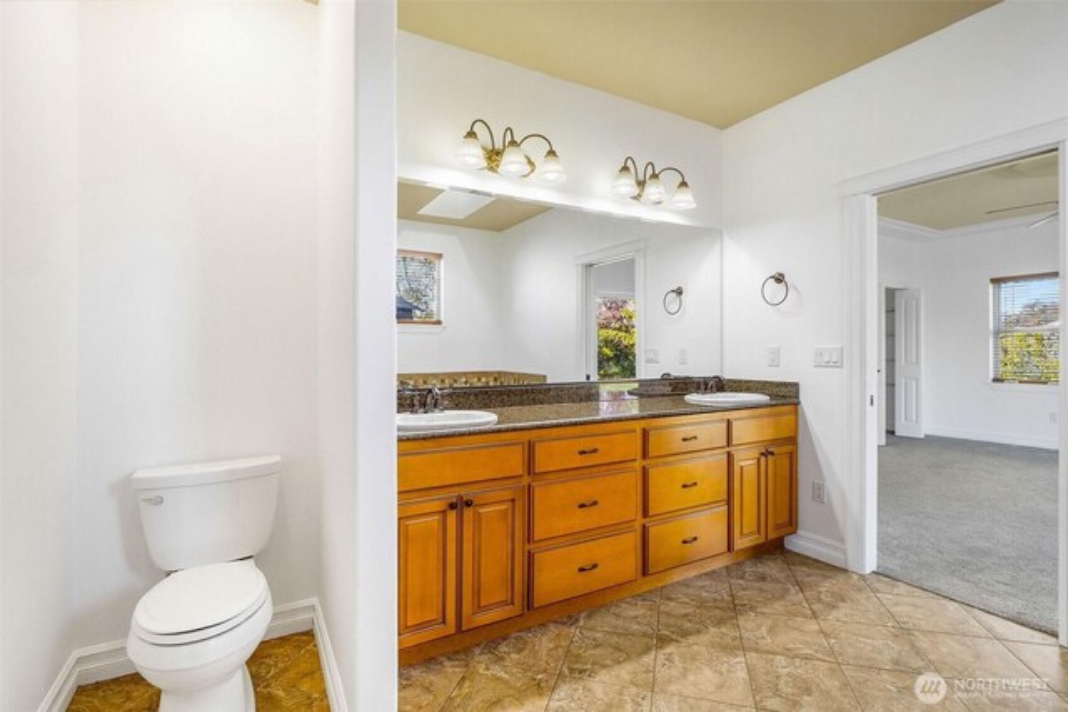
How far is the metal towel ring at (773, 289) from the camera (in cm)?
303.9
